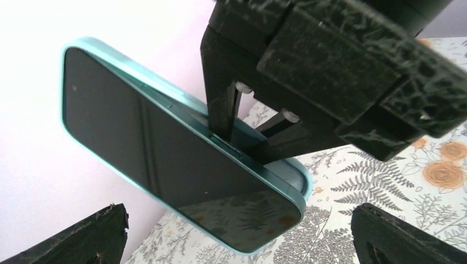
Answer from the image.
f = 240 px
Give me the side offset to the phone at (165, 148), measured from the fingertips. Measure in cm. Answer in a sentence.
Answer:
The lateral move that lines the hand up with the phone at (165, 148) is 3.9 cm left.
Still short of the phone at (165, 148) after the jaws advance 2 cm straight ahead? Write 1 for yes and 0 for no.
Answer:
1
